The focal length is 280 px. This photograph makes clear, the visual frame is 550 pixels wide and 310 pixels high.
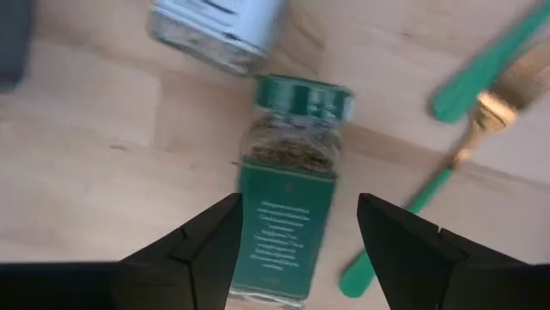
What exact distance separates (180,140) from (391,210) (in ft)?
0.39

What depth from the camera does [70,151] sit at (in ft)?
0.54

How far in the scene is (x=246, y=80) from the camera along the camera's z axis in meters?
0.15

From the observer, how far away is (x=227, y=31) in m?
0.10

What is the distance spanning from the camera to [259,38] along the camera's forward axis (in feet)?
0.33

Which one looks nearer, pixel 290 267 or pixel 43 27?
pixel 290 267

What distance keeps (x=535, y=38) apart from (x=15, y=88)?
269 mm

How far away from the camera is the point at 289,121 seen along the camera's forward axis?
0.11 meters

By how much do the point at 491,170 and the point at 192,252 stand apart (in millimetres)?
155

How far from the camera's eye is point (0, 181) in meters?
0.17

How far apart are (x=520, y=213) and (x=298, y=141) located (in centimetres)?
13.4

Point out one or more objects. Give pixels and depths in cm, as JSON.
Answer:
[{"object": "spice jar", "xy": [288, 180], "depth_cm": 11.0}, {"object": "fork", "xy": [468, 147], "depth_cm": 14.3}]

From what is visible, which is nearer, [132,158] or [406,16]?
[406,16]

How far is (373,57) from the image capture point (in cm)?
13.7

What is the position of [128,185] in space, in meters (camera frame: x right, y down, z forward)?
(-0.090, 0.017, 0.167)

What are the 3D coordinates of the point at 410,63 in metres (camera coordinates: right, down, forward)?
(0.066, -0.046, 0.137)

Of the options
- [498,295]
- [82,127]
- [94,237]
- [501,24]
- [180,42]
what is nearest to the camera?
[498,295]

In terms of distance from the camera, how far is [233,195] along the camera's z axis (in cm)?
10.3
